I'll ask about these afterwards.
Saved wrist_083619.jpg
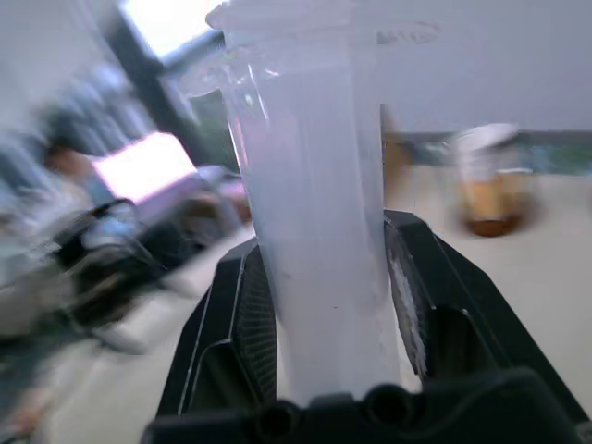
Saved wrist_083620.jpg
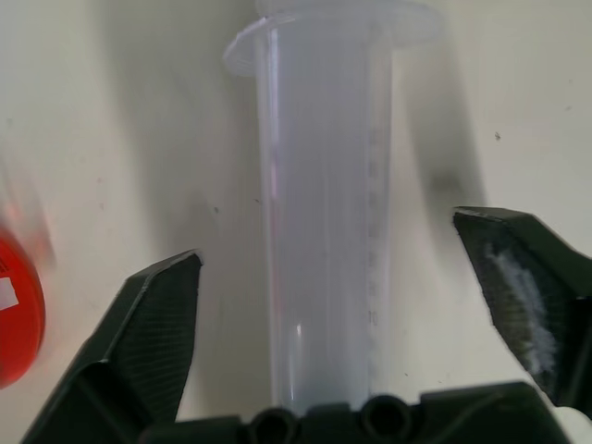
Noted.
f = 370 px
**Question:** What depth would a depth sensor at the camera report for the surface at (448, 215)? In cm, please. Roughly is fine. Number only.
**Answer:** 11

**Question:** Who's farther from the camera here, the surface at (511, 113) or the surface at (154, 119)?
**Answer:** surface at (154, 119)

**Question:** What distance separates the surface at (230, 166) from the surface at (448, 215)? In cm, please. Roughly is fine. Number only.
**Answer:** 7

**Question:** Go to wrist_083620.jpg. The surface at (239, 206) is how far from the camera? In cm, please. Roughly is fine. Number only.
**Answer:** 12

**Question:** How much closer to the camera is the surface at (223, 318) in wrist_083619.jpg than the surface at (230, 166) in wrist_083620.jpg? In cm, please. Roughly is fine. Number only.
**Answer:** 6

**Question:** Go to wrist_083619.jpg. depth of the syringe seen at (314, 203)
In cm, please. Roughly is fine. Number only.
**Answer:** 8

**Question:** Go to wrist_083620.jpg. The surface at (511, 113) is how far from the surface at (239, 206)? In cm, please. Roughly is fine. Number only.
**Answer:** 9

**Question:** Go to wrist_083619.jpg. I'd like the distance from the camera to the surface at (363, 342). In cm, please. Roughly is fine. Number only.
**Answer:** 9

